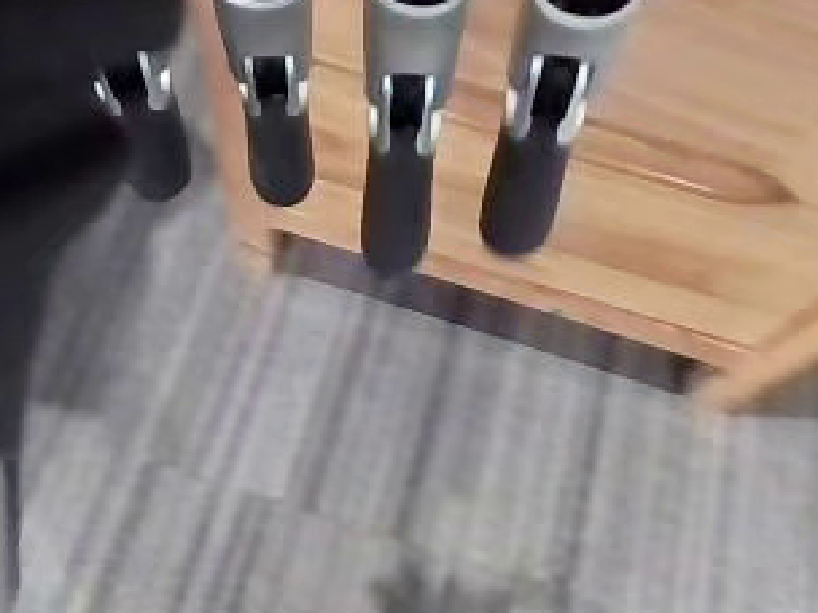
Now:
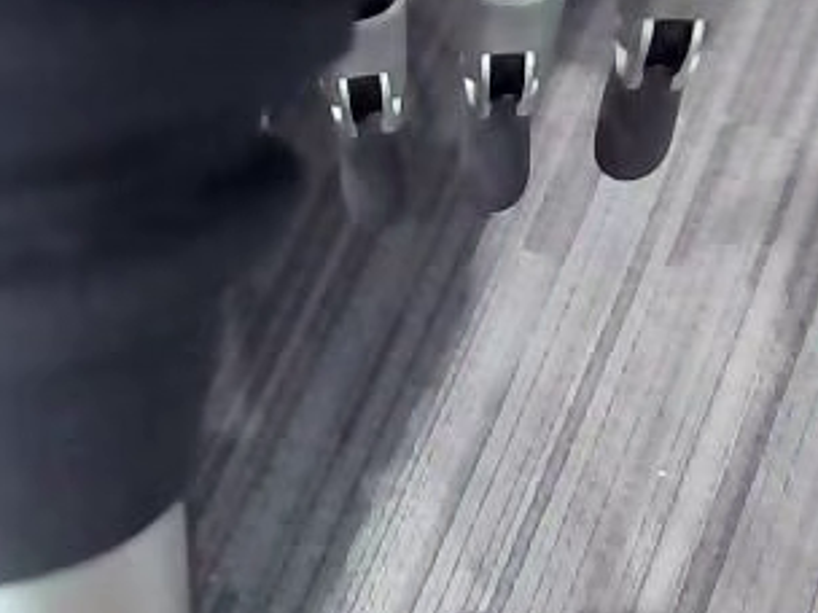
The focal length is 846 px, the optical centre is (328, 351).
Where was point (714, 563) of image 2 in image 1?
out of view
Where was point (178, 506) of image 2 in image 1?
on the gripper
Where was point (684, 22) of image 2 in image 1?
moved
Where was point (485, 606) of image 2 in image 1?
out of view
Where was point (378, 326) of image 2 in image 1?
out of view
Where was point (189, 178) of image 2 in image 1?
on the gripper
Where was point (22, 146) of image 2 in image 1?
on the gripper
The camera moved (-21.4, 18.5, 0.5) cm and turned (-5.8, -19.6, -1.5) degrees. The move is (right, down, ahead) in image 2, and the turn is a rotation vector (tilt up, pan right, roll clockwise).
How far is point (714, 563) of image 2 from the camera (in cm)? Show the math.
Same point in image 1: out of view, so can't triangulate
Estimated depth: about 55.5 cm
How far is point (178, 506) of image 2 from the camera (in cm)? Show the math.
Same point in image 1: it moves with the camera, so can't triangulate
Estimated depth: about 8.2 cm
